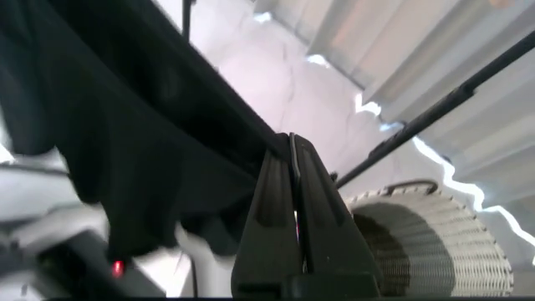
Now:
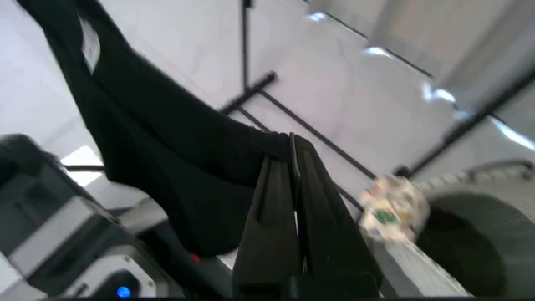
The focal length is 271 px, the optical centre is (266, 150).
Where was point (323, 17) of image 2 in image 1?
[268, 18]
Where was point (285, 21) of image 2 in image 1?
[231, 17]
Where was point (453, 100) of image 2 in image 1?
[380, 114]
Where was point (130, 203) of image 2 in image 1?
[39, 208]
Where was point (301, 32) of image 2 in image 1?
[246, 31]
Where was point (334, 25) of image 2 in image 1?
[279, 28]
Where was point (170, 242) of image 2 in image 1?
[86, 257]
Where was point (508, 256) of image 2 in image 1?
[413, 256]
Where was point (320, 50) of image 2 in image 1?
[264, 52]
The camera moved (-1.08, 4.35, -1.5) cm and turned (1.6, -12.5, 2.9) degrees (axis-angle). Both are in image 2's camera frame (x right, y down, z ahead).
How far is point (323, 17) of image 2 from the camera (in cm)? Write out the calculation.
In image 1: (268, 18)
Lens distortion: small
Without the rotation = (268, 18) rotated by (-1.6, 12.5, -2.9) degrees = (321, 23)
Shift in y = 23 − 17 = 6 px, too small to triangulate
Estimated depth ≈ 152.2 cm
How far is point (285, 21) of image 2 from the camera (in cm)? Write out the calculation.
In image 1: (231, 17)
Lens distortion: small
Without the rotation = (231, 17) rotated by (-1.6, 12.5, -2.9) degrees = (284, 28)
Shift in y = 28 − 21 = 7 px, too small to triangulate
Estimated depth ≈ 151.4 cm
